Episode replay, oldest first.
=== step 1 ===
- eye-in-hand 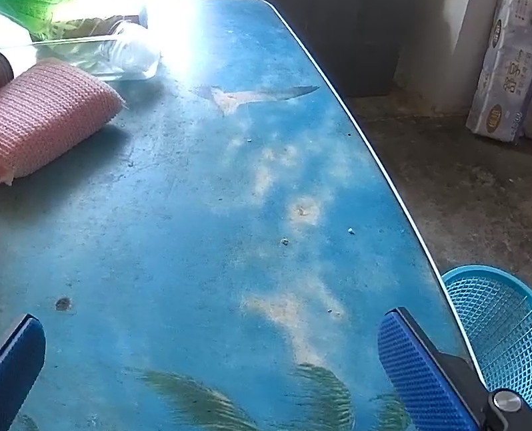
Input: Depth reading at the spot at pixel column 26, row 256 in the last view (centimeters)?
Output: 18.3 centimetres, roughly.
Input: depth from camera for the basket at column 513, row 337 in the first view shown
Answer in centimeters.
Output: 55.7 centimetres or so.
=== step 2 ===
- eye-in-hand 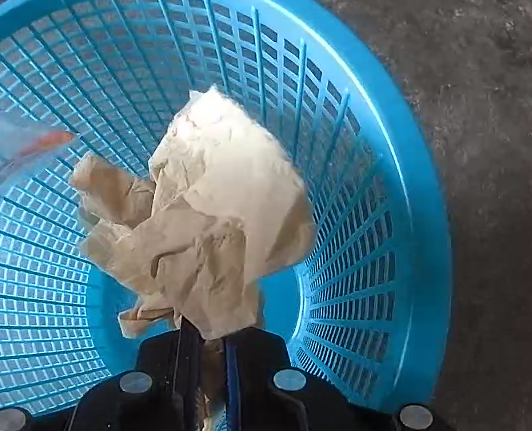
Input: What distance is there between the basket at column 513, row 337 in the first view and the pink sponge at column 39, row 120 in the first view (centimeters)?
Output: Looks like 68.8 centimetres.
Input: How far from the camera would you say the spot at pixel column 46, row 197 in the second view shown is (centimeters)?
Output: About 22.8 centimetres from the camera.
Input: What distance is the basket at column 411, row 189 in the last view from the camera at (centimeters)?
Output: It's 10.0 centimetres away.
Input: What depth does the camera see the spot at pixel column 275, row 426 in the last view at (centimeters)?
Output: Roughly 7.1 centimetres from the viewpoint.
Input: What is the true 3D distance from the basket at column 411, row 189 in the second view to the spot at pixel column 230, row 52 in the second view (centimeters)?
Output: That's roughly 10.0 centimetres.
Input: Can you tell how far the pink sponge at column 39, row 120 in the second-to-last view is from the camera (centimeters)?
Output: Depth: 21.4 centimetres.
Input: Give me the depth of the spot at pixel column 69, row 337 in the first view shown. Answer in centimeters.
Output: I'd say 15.8 centimetres.
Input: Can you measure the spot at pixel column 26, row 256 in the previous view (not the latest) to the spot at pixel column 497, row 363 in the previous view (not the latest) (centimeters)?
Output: Best guess: 68.9 centimetres.
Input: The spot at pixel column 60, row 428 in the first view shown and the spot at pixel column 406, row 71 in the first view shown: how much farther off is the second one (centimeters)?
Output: The spot at pixel column 406, row 71 in the first view shown sits 124.1 centimetres further back.
